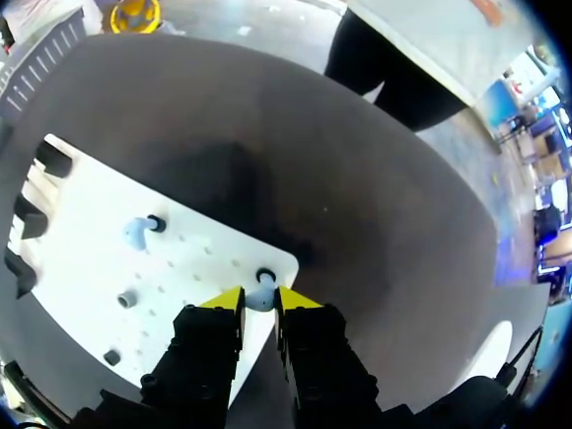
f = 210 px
- Which one is less deep in the scene, the spot at pixel 376,365 or the small pale-blue earbud at 262,297?
- The small pale-blue earbud at 262,297
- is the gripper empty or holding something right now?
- holding something small
- Say which is nearer to the lens: the spot at pixel 414,143 or the spot at pixel 148,207.
- The spot at pixel 148,207
- If you measured straight from the spot at pixel 414,143 to the small pale-blue earbud at 262,297 with a ruler, what would you get? In centimeters, please.
- ~21.4 cm
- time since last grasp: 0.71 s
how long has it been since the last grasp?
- it's been 0.71 s since the last grasp.
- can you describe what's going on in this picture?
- a black gripper with yellow tips is over a white board with holes in it, on a dark table. small pale blue pieces and dark pegs are on the board, and one pale blue piece is between the gripper's fingers. someone in dark trousers is standing on the far side of the table, with a busy room in the background.
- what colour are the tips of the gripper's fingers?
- the tips are yellow.
- Looking at this photo, what's the depth of the spot at pixel 126,294? In centimeters, please.
- ~10.4 cm
